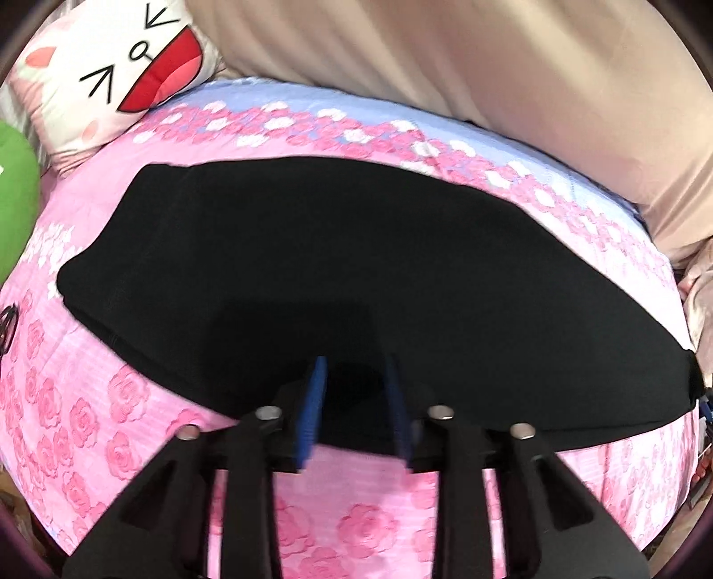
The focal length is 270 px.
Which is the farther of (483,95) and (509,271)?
(483,95)

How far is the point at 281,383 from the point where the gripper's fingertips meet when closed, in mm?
46

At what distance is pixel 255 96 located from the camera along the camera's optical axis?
364 mm

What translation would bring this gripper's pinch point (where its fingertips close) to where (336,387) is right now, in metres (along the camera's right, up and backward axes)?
(-0.011, -0.020, -0.017)

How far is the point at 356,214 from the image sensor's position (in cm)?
19.9

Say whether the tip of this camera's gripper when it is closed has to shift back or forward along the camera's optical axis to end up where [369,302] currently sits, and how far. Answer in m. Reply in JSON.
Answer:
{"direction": "forward", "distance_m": 0.043}

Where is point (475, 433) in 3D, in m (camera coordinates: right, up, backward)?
(0.036, -0.042, -0.067)

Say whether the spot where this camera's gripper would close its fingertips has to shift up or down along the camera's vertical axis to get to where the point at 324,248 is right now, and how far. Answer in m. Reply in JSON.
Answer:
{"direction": "up", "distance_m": 0.064}

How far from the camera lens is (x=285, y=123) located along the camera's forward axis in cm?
32.1

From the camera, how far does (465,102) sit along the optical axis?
0.35 m

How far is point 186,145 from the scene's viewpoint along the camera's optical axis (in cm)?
27.3

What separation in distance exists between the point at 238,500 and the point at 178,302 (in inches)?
5.66

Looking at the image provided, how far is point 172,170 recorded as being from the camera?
0.641 ft

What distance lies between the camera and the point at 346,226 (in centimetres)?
19.4

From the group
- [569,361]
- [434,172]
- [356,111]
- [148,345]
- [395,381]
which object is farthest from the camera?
[356,111]

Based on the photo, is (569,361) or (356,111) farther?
(356,111)

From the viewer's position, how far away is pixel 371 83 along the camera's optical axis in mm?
365

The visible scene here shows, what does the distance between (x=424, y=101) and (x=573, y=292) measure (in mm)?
380

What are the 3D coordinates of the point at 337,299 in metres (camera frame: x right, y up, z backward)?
(-0.011, -0.006, -0.171)

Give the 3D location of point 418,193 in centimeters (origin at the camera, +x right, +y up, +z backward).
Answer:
(5.3, 8.2, -21.5)

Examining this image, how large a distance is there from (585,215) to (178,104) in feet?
2.52

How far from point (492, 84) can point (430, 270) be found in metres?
0.34

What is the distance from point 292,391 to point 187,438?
1.66 inches

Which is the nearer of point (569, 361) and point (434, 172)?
point (569, 361)

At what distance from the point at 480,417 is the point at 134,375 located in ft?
0.77

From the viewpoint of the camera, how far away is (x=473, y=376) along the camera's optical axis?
162 mm

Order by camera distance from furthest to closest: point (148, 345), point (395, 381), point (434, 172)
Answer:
point (434, 172), point (148, 345), point (395, 381)
